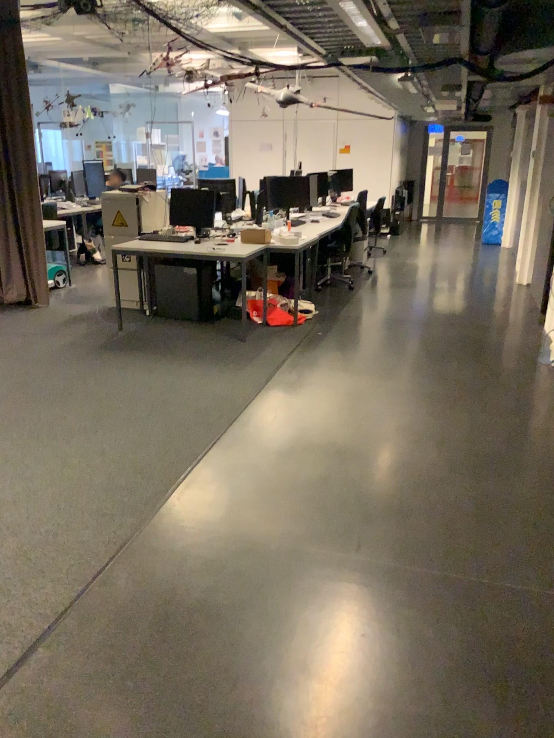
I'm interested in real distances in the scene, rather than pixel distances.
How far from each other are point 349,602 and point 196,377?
7.81ft

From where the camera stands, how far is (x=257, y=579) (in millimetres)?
2246

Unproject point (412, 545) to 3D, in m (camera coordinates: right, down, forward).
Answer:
(0.55, 0.73, 2.45)

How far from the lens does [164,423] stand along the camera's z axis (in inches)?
138

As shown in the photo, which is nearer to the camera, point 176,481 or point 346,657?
point 346,657

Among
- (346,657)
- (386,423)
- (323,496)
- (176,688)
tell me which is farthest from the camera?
(386,423)

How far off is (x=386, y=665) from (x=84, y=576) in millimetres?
1116

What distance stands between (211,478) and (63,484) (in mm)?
684

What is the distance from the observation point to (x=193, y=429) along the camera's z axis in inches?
136

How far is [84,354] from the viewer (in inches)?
185

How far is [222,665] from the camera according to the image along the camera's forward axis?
6.09 ft

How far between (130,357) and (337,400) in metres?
1.70

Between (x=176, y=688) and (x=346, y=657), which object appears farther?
(x=346, y=657)

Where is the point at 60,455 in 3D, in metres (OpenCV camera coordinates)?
(-1.10, 0.48, 3.13)

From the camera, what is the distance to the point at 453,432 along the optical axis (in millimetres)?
3436

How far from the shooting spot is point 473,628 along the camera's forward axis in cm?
201

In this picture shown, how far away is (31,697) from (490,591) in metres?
1.53

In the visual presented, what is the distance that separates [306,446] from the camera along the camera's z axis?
10.7ft

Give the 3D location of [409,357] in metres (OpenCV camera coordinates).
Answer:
(1.03, -0.03, 4.70)

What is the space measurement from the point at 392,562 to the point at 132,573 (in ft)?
3.21

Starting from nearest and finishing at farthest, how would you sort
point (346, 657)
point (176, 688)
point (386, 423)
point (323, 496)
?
1. point (176, 688)
2. point (346, 657)
3. point (323, 496)
4. point (386, 423)

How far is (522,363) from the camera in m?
4.49
